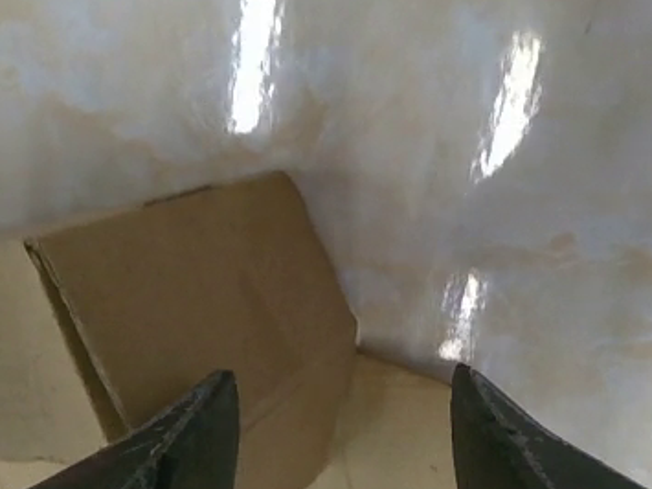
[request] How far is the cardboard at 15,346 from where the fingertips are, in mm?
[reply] ~65mm
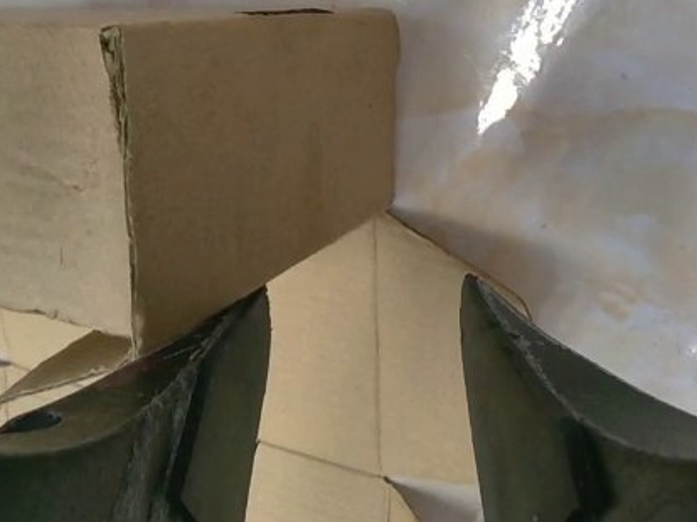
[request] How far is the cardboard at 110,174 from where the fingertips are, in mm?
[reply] ~69mm
